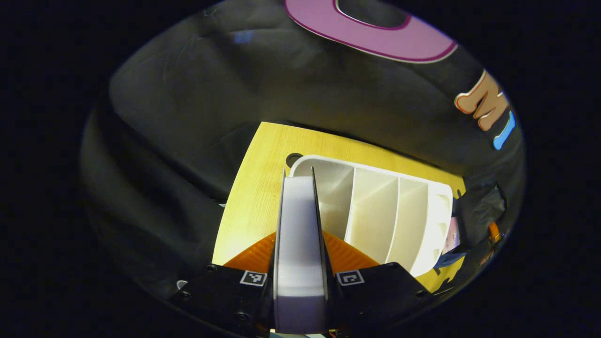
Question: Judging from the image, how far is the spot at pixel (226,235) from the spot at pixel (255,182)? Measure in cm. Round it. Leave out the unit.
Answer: 16

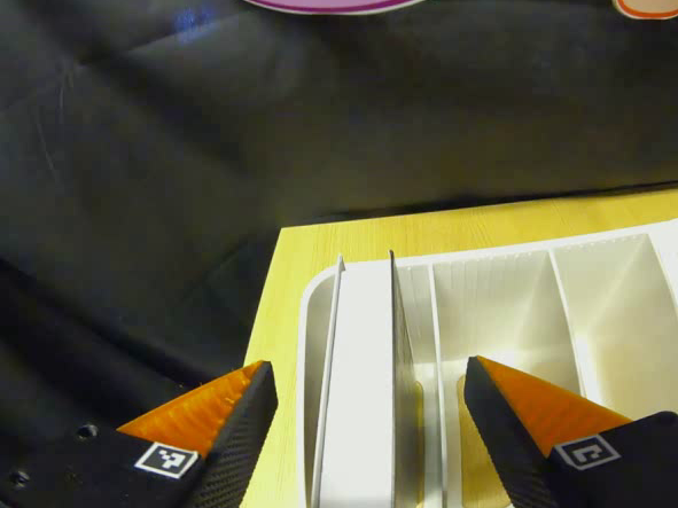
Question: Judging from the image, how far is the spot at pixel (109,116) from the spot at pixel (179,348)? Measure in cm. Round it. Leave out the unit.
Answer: 39

